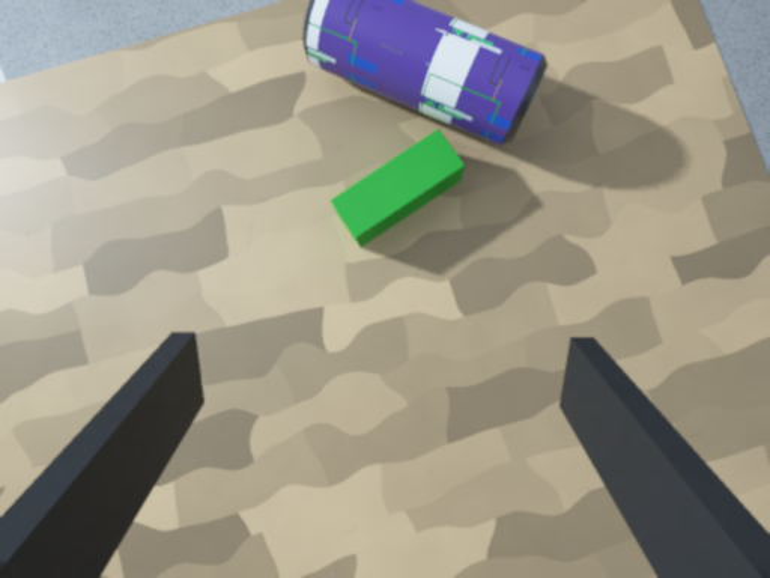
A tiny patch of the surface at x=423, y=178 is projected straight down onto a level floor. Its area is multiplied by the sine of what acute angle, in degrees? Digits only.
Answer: 90
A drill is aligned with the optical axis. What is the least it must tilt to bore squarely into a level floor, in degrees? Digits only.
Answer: 7
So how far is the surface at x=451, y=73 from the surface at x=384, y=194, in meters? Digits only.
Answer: 0.074
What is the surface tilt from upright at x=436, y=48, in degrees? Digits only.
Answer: 78
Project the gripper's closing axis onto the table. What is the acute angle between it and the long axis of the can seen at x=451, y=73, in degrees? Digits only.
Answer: 25
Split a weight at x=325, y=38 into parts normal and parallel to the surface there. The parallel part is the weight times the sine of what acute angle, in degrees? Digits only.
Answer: 49
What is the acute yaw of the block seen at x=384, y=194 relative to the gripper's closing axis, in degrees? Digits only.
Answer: 35
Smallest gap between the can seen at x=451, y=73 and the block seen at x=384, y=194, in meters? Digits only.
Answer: 0.008
